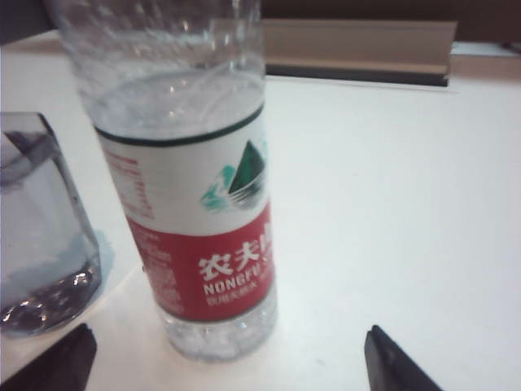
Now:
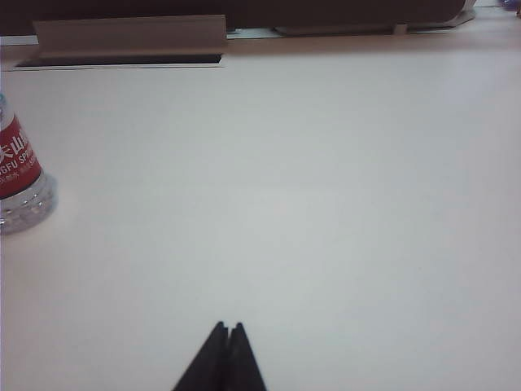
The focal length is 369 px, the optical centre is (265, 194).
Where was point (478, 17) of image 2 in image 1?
out of view
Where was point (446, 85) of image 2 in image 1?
out of view
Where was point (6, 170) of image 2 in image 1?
[244, 281]
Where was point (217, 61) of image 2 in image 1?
[445, 84]
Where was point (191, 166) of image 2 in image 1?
[490, 279]
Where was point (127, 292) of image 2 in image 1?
out of view
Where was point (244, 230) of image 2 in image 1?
out of view
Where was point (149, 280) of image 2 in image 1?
out of view
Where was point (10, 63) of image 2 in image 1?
[184, 62]
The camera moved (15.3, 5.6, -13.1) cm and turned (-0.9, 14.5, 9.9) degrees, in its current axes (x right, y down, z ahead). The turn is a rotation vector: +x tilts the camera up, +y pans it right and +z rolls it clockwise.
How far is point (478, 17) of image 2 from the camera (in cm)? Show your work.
Same point in image 1: out of view, so can't triangulate
Depth by eye ≈ 75.8 cm
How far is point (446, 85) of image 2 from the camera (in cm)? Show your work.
Same point in image 1: out of view, so can't triangulate
Depth by eye ≈ 50.2 cm
